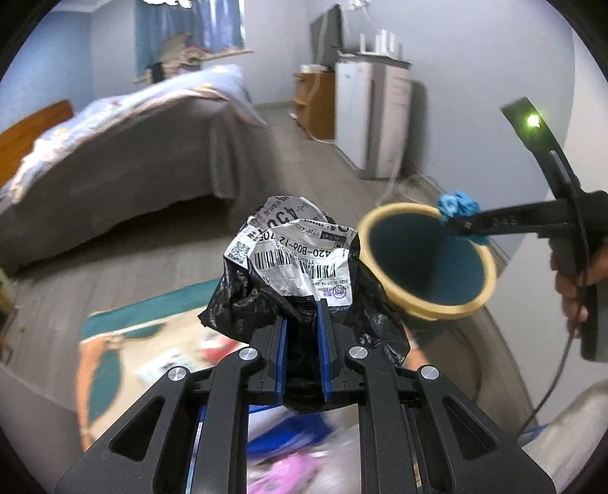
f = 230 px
In this picture, how far from the camera is the white shipping label located at (x=300, y=247)? Give it in m.
I'd say 0.139 m.

Please compute the straight-line distance between the white shipping label located at (x=300, y=247) and the crumpled black plastic bag located at (x=243, y=300). Give it in m.
I get 0.046 m.

What's the straight distance from the bin located at (x=422, y=308) over to the point at (x=459, y=125)? Give it in m.
Just about 0.796 m.

Let me know the depth of the crumpled black plastic bag located at (x=243, y=300). Give it in m.
About 0.121 m.

